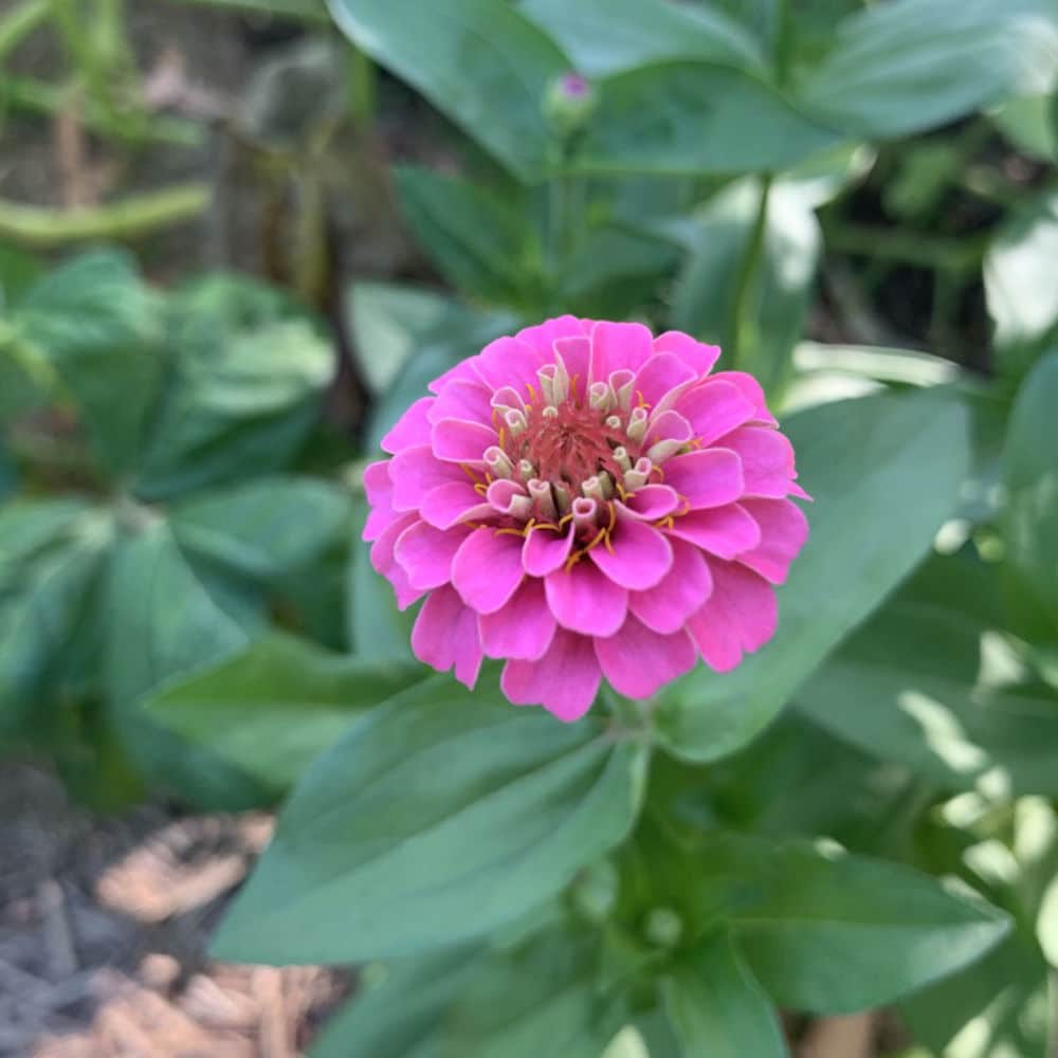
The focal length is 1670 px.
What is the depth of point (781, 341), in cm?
33.9
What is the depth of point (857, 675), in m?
0.300
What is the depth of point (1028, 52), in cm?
30.0
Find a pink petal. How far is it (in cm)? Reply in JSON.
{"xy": [448, 636], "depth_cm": 20.6}
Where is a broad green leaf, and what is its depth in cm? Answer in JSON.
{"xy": [434, 827], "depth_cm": 25.7}
